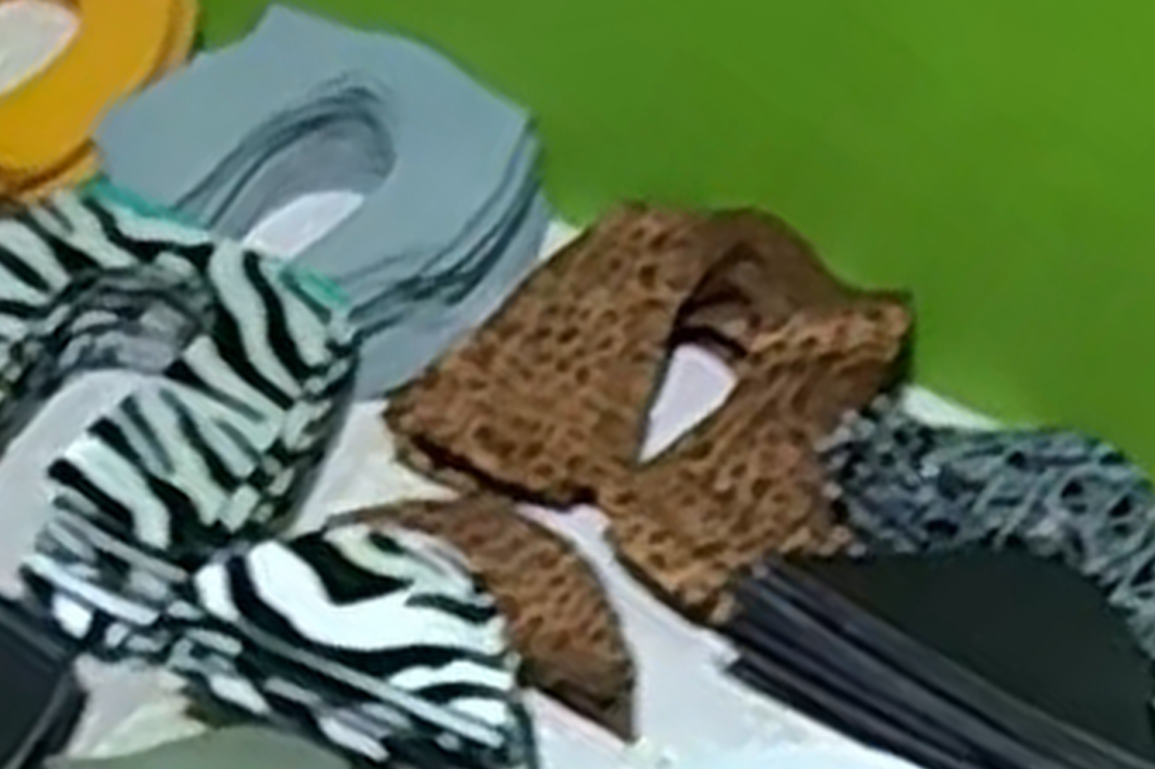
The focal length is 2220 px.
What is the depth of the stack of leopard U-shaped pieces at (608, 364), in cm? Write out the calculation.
Opposite edges: (466, 334), (839, 545)
Actual span ≈ 14.9 cm
Span in pixels = √((839 - 466)² + (545 - 334)²) = 429 px
Depth = focal length × actual span / span in pixels = 2220 × 14.9 / 429 = 77.1 cm
